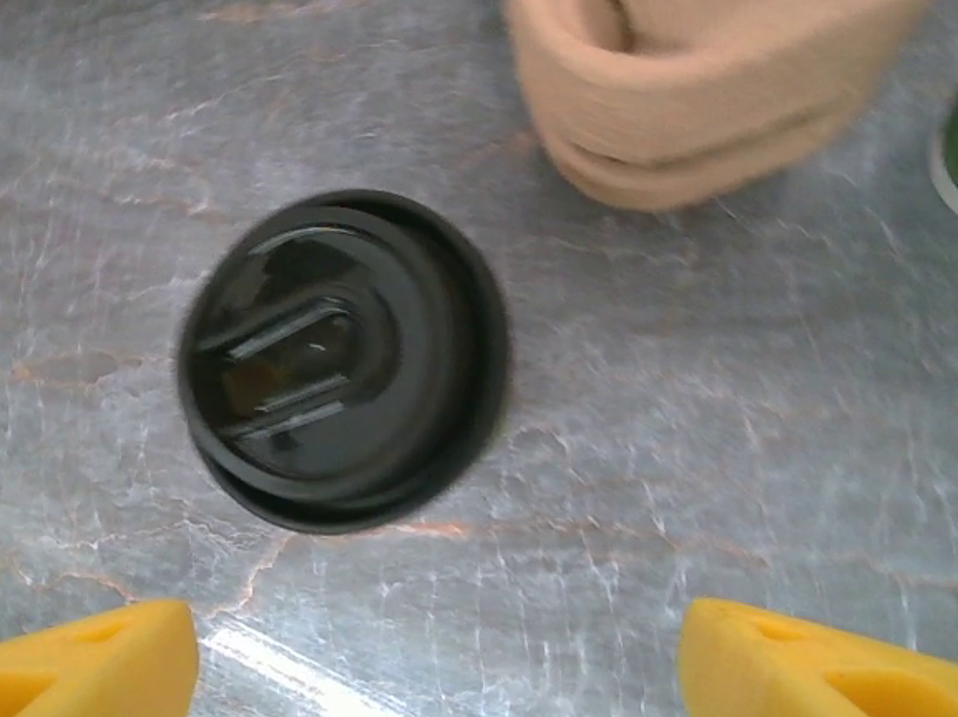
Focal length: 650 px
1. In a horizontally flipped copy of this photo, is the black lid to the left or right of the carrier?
right
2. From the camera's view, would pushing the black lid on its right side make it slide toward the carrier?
no
